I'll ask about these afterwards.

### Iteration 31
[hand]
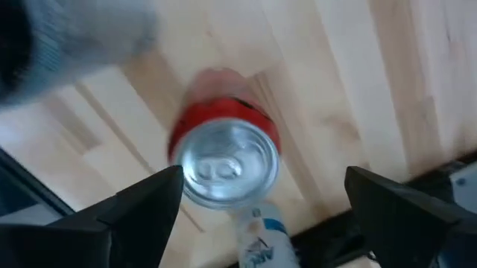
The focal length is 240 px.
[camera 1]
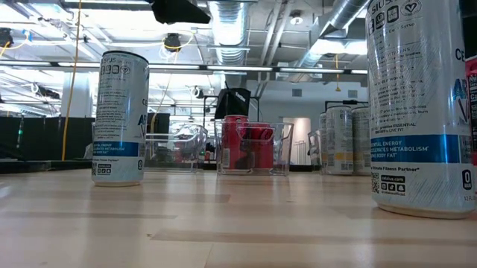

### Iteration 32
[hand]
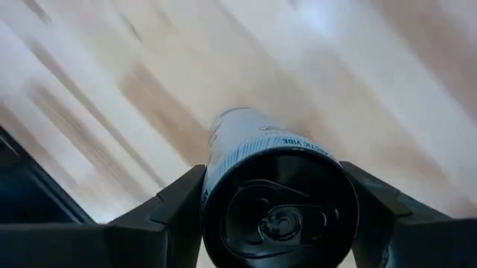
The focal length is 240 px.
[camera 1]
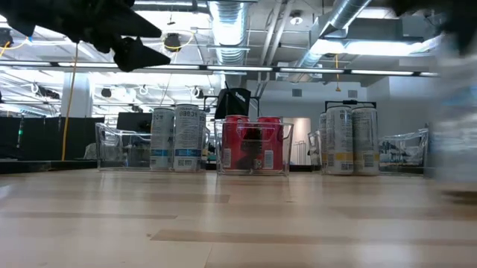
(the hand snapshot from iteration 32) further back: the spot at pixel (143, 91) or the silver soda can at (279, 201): The spot at pixel (143, 91)
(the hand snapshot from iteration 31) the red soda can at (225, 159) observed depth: 122 millimeters
